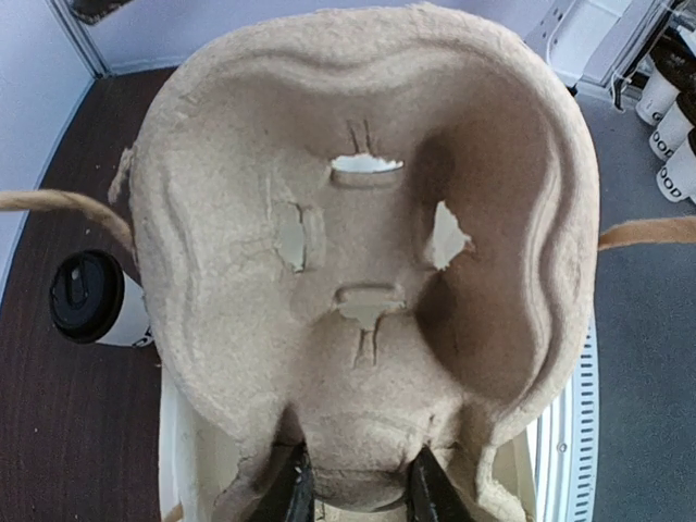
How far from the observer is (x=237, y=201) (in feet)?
0.286

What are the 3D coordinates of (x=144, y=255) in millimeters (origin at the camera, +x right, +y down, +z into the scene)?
(-49, -4, 74)

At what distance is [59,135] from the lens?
0.476 m

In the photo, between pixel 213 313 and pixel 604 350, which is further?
pixel 604 350

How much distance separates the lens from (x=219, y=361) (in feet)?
0.282

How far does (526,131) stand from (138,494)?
460mm

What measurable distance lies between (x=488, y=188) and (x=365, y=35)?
0.046m

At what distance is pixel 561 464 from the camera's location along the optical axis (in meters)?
0.326

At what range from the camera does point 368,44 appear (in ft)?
0.192

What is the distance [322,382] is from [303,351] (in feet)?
0.050

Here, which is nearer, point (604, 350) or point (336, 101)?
point (336, 101)

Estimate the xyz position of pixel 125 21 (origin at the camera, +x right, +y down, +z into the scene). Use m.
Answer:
(-0.416, -0.449, 0.459)

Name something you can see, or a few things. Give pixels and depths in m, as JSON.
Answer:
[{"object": "carrier", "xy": [359, 218], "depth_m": 0.109}]

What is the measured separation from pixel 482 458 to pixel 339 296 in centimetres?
6.4

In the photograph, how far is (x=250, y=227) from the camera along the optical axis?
9.3 cm

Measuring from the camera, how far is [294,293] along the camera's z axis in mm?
115

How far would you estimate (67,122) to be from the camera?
486 mm
